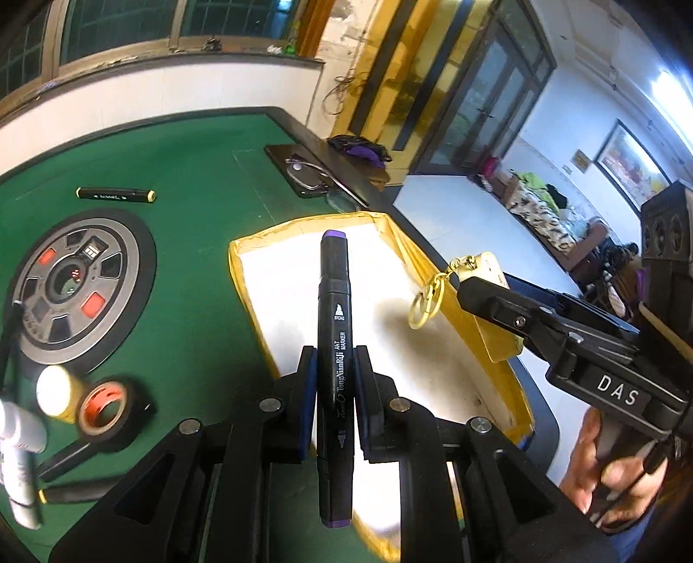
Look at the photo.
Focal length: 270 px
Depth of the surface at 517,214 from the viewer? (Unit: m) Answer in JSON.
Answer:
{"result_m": 2.879}
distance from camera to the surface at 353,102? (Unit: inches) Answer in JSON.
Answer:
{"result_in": 50.8}
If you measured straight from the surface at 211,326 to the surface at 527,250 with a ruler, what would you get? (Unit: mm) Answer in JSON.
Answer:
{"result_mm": 3194}
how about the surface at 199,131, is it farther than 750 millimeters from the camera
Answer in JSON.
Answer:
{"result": false}
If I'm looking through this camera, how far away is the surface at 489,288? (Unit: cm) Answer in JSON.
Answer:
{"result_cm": 11.2}
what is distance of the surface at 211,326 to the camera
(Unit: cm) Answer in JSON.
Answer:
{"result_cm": 20.5}
